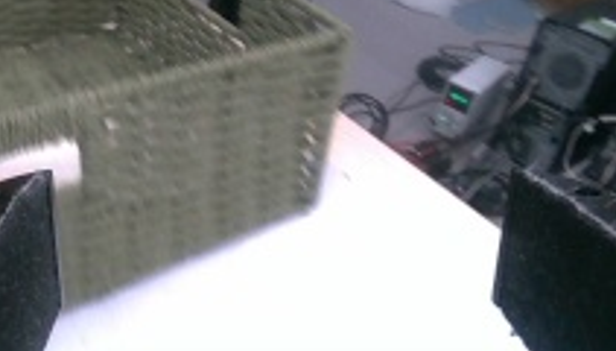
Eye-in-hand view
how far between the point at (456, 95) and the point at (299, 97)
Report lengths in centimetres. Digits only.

136.1

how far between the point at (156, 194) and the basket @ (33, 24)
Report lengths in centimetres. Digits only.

25.6

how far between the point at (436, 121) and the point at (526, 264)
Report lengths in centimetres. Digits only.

163.6

